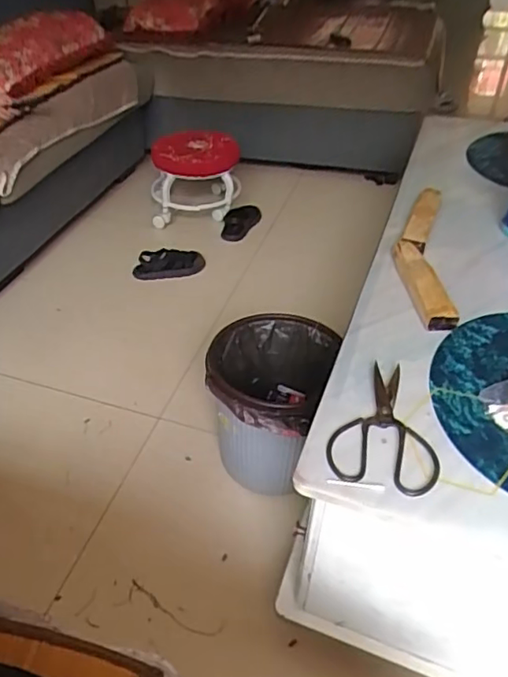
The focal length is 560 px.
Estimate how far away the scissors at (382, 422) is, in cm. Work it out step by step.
Edge pixels: (399, 365), (399, 491)
Physical size across the view: about 14.9 cm
Size in the image = 491 - 365 = 126 px
Distance = focal length * physical size / size in the image = 560 * 14.9 / 126 = 66.2 cm
